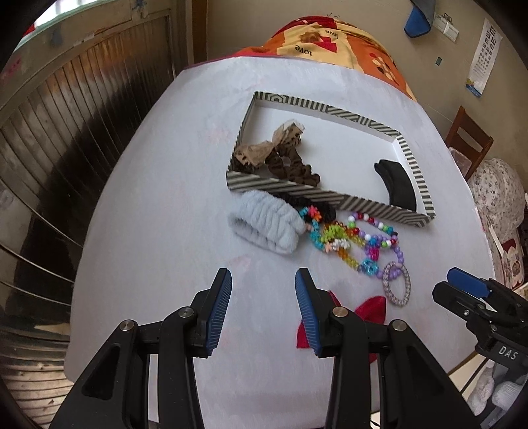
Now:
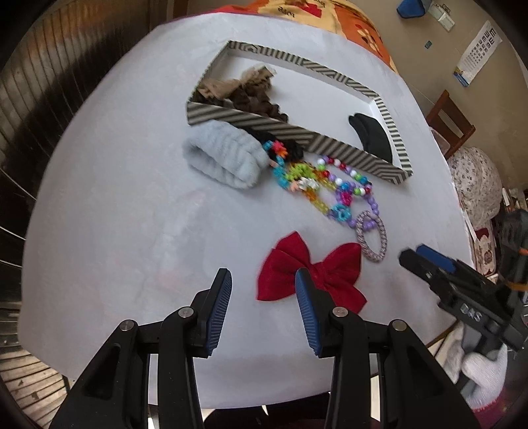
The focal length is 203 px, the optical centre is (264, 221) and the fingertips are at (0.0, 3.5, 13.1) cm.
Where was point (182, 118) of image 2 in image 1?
[222, 184]
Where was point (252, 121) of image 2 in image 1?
[289, 188]
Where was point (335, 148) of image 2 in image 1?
[363, 205]
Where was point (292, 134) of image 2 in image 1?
[325, 197]
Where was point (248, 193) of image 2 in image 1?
[288, 256]
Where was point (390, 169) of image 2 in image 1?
[414, 216]
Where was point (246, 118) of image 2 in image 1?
[283, 186]
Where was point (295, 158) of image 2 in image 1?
[328, 220]
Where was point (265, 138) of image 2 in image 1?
[301, 203]
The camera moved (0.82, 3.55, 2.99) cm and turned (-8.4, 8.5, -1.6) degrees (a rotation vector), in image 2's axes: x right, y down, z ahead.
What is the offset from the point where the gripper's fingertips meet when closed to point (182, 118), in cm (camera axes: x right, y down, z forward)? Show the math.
In image 1: (222, 184)
Lens distortion: too large to triangulate
Depth by eye: about 21.4 cm
Right of the camera: about -10.2 cm
Down from the camera: about -12.8 cm
From the fingertips = (right, down, depth) - fingertips = (-10.2, -12.8, 21.4) - (0.0, 3.5, 13.1) = (-10.2, -16.3, 8.3) cm
If I closed now, would that point be between the fingertips? no
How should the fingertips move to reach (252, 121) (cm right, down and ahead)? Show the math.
In image 1: (289, 188)
Lens distortion: too large to triangulate
Depth by eye: about 20.2 cm
Right of the camera: about -1.2 cm
Down from the camera: about -10.9 cm
From the fingertips = (right, down, depth) - fingertips = (-1.2, -10.9, 20.2) - (0.0, 3.5, 13.1) = (-1.2, -14.4, 7.1) cm
If I closed now, would that point be between the fingertips? no
